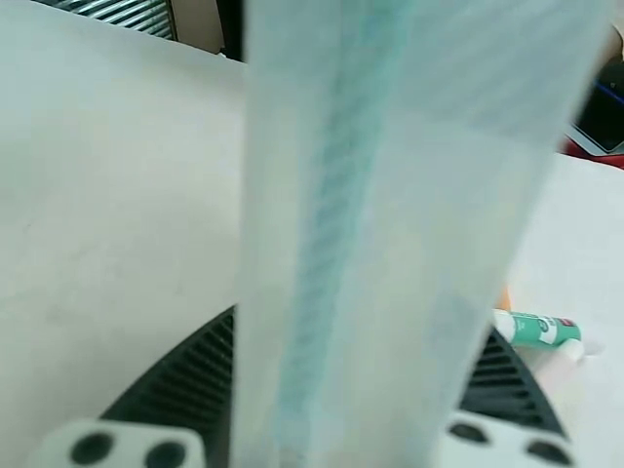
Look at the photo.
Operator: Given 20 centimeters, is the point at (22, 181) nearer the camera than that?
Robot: no
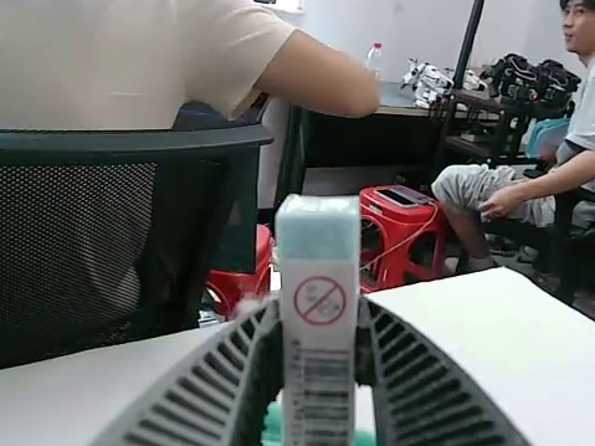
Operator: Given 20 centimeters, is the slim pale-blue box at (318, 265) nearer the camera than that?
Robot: yes
